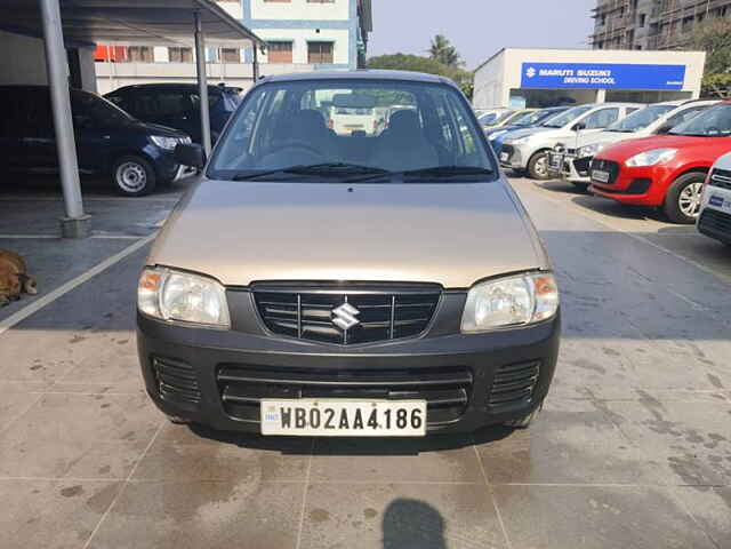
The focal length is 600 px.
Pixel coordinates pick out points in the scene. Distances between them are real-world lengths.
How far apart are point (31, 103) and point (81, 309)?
22.0 feet

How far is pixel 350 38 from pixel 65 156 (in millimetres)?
32636

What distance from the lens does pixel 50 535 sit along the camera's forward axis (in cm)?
225

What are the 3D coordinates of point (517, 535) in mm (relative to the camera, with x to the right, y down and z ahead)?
(581, 995, 2281)

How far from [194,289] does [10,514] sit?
45.1 inches

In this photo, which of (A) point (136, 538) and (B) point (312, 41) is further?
(B) point (312, 41)

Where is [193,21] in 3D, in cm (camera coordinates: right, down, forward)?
(-348, -513, 1212)

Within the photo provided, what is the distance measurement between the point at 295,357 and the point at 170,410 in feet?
2.14

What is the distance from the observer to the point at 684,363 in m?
3.84

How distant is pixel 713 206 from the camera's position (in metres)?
6.16

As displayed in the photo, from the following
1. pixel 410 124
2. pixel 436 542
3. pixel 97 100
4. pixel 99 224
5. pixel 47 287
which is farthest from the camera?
pixel 97 100

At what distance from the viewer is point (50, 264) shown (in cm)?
582

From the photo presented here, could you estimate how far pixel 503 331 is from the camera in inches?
91.7

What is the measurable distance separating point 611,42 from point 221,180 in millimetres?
79097

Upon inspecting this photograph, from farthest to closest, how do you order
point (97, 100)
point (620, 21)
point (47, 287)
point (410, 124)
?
point (620, 21) > point (97, 100) > point (47, 287) > point (410, 124)

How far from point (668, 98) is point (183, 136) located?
38375mm

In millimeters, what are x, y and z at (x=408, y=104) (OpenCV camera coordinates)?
(262, -1037, 3660)

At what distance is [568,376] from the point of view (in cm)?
360

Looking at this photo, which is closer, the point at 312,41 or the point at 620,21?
the point at 312,41

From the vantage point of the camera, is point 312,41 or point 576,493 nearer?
point 576,493

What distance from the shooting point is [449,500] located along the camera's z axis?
2.47 meters

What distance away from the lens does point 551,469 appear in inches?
106

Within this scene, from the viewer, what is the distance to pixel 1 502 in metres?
2.44
